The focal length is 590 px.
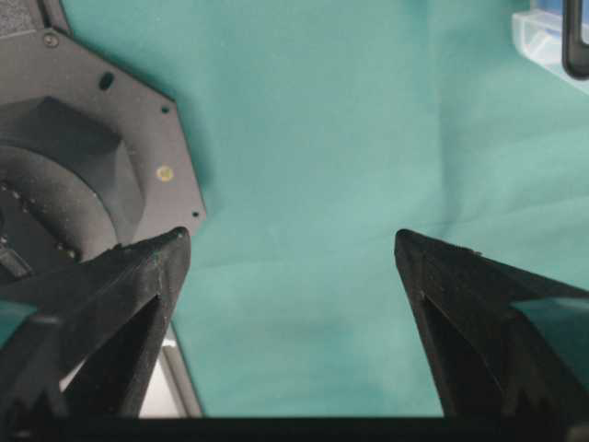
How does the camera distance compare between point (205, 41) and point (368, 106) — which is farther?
point (368, 106)

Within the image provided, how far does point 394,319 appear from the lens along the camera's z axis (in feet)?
1.656

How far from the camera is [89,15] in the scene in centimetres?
36.9

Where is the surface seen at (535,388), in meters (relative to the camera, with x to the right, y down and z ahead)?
(0.038, 0.026, 0.087)

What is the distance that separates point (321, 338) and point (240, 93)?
0.227 meters

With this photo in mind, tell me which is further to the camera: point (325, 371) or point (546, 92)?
point (325, 371)

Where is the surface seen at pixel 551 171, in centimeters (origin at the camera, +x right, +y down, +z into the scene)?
(20.6, -3.5, 45.0)

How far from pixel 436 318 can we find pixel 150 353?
6.8 centimetres

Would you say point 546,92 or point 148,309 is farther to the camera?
point 546,92

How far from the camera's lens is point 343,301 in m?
0.492

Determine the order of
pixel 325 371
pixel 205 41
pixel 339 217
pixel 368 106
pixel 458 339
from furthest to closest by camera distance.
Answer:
pixel 325 371
pixel 339 217
pixel 368 106
pixel 205 41
pixel 458 339

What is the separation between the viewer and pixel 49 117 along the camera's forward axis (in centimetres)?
38.7

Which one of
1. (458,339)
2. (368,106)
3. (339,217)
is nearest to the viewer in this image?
(458,339)

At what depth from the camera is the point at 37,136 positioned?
375 millimetres

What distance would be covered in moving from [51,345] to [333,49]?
33.6 cm

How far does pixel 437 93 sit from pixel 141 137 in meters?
0.209

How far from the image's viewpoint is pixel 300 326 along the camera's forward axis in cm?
50.1

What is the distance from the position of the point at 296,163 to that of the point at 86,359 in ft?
1.105

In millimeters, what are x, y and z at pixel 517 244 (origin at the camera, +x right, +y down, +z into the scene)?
(191, 23, 479)

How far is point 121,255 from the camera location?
0.436 feet

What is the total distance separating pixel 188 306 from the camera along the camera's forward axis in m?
0.482

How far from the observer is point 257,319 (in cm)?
49.4

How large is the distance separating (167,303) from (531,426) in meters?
0.091
